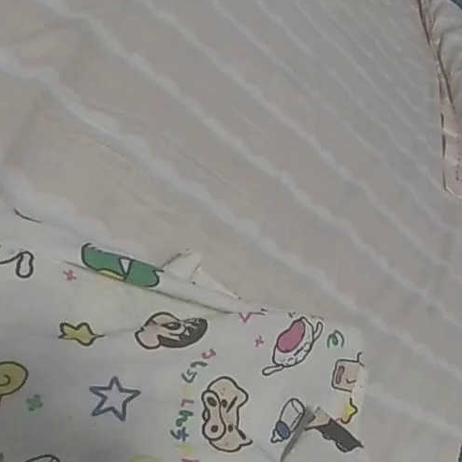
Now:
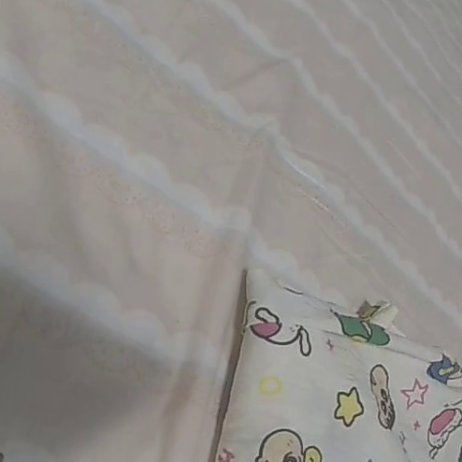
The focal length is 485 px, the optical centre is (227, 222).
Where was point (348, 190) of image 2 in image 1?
[157, 143]
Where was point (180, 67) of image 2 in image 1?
out of view
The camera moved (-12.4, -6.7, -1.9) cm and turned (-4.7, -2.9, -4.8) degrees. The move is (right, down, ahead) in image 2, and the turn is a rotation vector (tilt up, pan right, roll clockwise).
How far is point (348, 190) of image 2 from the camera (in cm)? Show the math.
Match in image 1: (157, 143)
Lens distortion: small
Corrected for the turn = (157, 143) rotated by (4.7, 2.9, 4.8) degrees = (189, 97)
Parallax in x = 189 − 348 = -159 px
Pixels from centre = 189 − 227 = -38 px
Depth = (focal length × move right − pixels from centre × move ahead) ÷ parallax = (485 × (-12.4) − (-38) × (-1.9)) ÷ (-159) = (-6014 − 72.2) ÷ (-159) = -6086.2 ÷ (-159) = 38.3 cm
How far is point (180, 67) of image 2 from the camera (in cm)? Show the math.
Match in image 1: out of view, so can't triangulate
Estimated depth ≈ 29.0 cm
